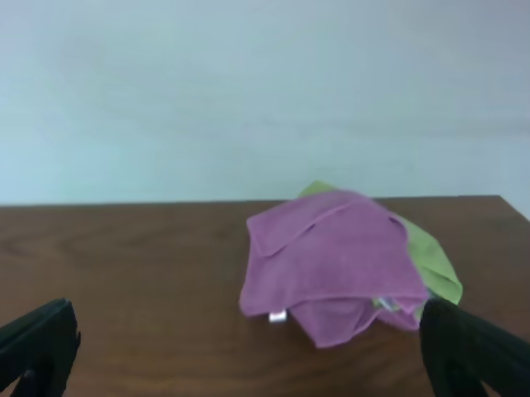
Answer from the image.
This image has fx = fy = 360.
Q: lateral offset of the purple microfibre cloth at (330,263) from the end effector's fingertips.
A) 105mm to the right
B) 105mm to the left
A
What's the approach-axis offset to the purple microfibre cloth from the fingertips?
A) 182mm
B) 294mm
B
